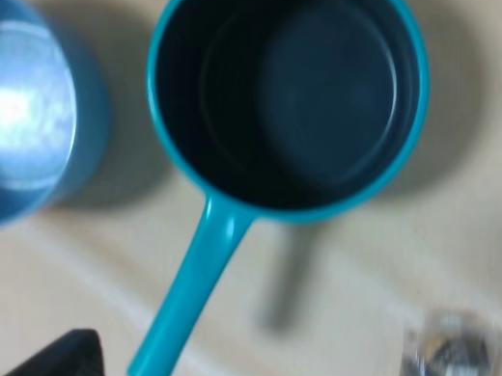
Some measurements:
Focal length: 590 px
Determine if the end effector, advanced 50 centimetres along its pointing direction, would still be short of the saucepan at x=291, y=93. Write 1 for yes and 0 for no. 0
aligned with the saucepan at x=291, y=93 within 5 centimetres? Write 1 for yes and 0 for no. 1
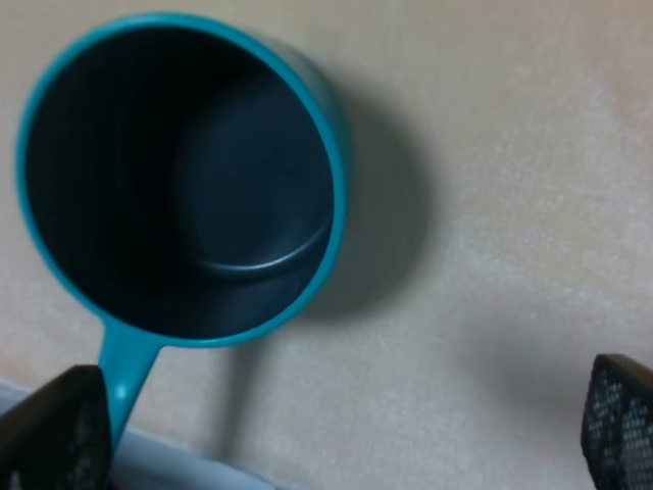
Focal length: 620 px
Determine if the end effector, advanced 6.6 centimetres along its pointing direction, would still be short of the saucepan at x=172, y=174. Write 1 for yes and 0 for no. 1
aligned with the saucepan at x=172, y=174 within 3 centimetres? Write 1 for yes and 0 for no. 0
